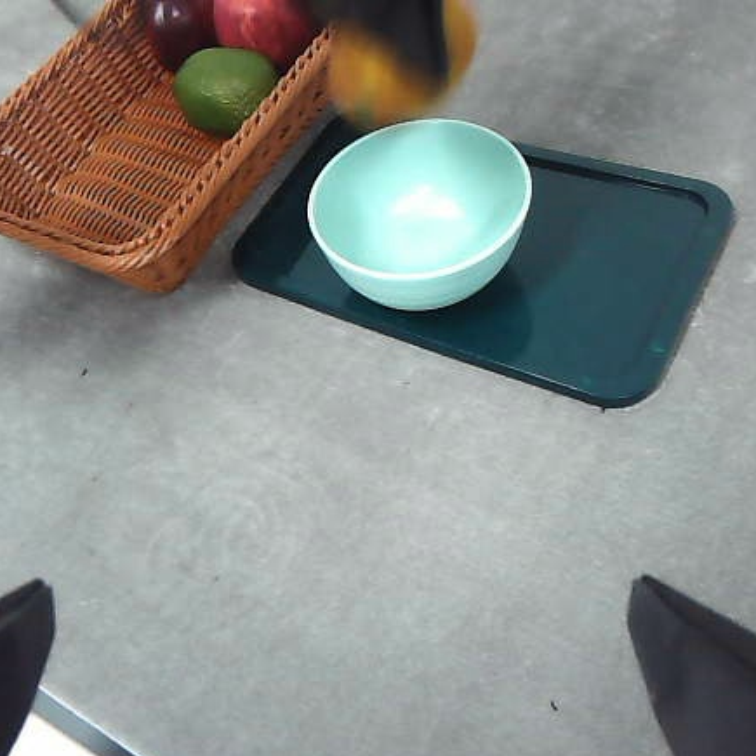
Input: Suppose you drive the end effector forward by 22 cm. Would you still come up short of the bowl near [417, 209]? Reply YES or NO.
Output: YES
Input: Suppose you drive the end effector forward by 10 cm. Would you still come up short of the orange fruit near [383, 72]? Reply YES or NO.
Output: YES
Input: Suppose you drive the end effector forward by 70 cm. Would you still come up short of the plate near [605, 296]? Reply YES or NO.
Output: NO
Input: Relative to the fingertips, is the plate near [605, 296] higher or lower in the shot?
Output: higher
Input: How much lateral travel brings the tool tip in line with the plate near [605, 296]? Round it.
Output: right 6 in
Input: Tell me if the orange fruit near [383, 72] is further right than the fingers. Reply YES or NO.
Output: YES
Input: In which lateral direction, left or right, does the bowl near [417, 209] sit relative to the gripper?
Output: right
